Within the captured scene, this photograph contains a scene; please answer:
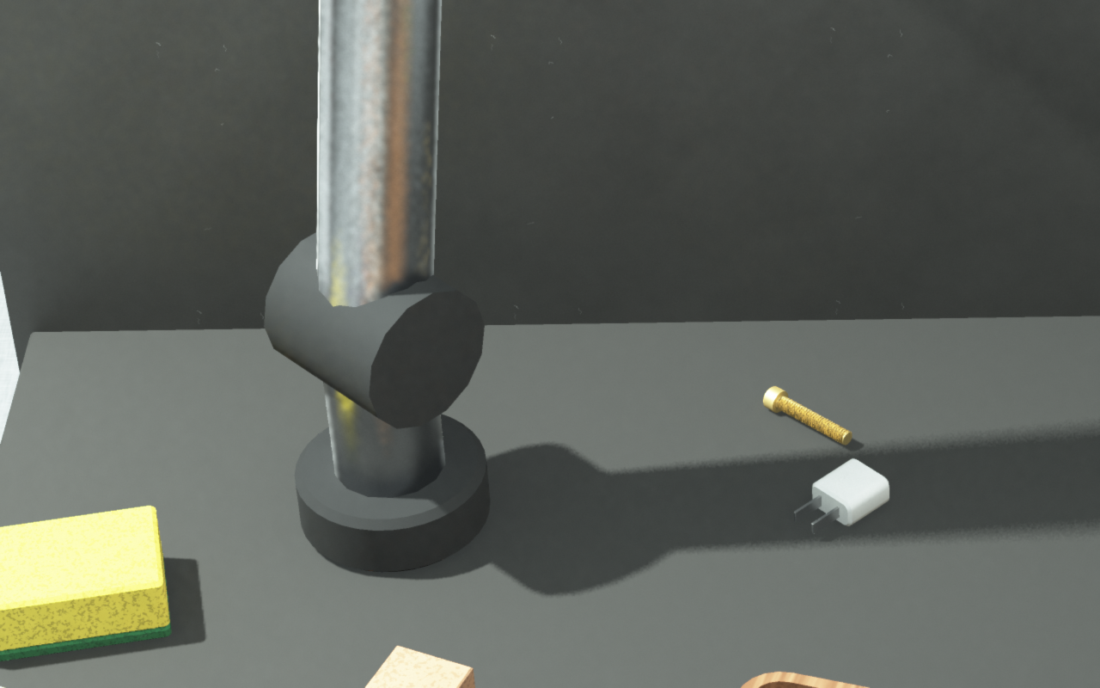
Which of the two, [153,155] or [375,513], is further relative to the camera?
[153,155]

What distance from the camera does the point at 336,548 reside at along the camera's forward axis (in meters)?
1.859

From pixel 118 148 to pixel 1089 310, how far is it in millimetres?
528

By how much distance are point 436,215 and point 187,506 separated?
20.9 cm

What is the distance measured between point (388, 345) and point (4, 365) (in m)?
1.767

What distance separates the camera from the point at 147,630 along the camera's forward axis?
183.0 centimetres

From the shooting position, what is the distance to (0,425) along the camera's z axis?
3415 millimetres

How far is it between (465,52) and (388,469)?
0.228 meters

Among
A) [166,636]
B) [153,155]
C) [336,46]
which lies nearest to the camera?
[336,46]

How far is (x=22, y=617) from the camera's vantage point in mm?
1812

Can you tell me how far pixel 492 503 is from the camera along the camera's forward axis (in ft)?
6.235

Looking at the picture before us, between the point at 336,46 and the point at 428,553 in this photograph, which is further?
the point at 428,553

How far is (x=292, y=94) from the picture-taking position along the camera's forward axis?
1935 mm

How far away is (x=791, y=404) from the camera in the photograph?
6.346ft

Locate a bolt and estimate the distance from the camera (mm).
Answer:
(804, 414), 1928 mm

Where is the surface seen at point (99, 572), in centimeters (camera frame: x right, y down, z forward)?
(-22.2, 11.3, 182.2)

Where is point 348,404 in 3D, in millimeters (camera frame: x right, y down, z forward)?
(-100, 30, 1824)

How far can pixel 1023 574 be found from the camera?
1.831 m
